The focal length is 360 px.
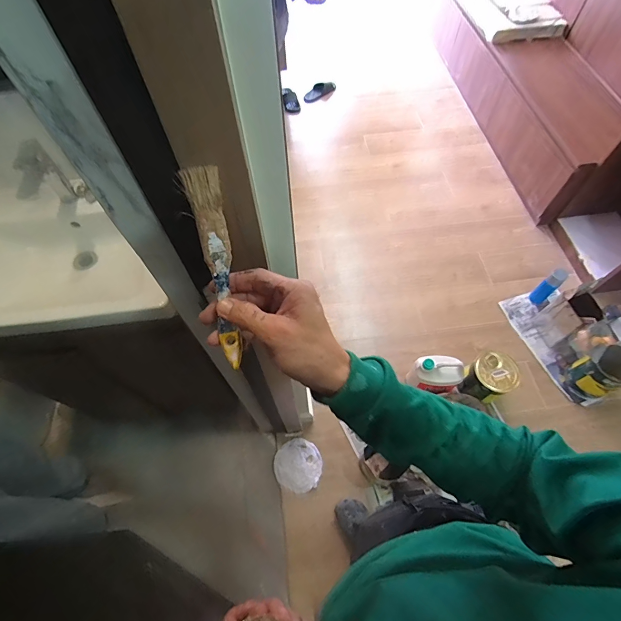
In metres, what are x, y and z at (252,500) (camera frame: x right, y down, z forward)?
(-0.227, 0.748, 1.408)

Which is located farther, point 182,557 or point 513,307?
point 513,307

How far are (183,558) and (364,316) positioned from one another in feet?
4.020

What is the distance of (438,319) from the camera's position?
1713 millimetres

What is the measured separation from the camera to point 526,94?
6.679 feet

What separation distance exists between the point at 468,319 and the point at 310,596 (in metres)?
1.281

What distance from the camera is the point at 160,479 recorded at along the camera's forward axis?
1398 mm

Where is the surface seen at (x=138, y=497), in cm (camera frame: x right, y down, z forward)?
(-66.0, 71.6, 137.1)

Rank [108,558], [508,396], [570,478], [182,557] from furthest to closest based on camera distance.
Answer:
[508,396] > [182,557] > [108,558] > [570,478]

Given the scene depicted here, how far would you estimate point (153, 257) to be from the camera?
0.464m

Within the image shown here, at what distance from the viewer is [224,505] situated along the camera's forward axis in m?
1.396

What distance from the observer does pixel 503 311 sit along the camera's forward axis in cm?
173.6

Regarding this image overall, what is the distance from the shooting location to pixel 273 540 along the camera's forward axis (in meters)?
1.352

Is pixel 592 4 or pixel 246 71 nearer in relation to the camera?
pixel 246 71

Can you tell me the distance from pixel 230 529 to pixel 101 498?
51.0 cm

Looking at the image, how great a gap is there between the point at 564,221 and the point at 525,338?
0.746 meters

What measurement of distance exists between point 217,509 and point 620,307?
2016 mm

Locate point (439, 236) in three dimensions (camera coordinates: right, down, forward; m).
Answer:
(0.727, -0.419, 2.010)

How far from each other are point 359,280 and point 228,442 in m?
0.965

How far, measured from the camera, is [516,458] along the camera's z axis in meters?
0.328

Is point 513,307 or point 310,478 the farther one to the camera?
point 513,307

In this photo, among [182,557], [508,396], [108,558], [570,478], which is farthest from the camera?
[508,396]

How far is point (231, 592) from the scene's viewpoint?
1.267 m
